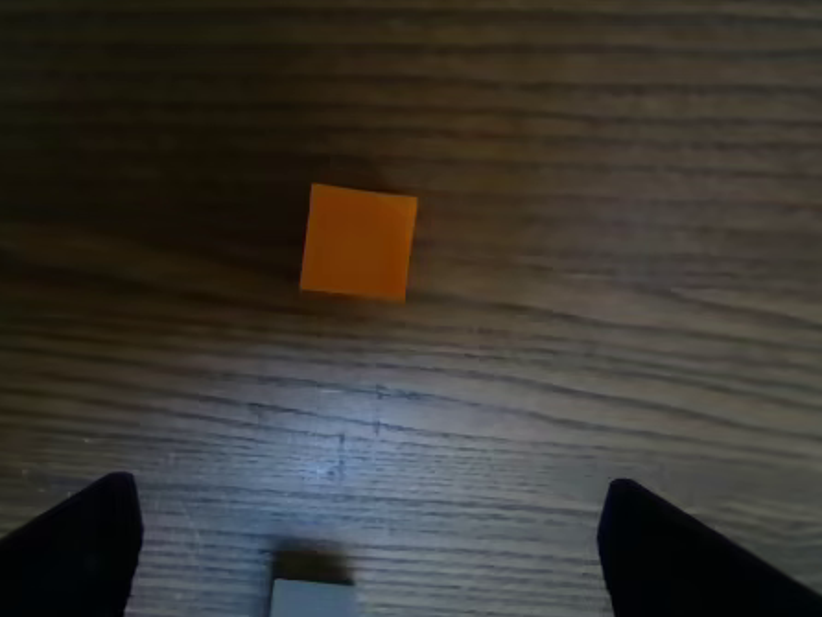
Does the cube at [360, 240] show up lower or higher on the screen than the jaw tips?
Higher.
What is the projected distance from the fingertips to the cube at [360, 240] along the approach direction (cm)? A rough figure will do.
7
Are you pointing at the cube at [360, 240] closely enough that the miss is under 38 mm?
Yes.
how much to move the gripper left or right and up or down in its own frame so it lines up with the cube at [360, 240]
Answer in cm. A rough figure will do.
left 1, up 2
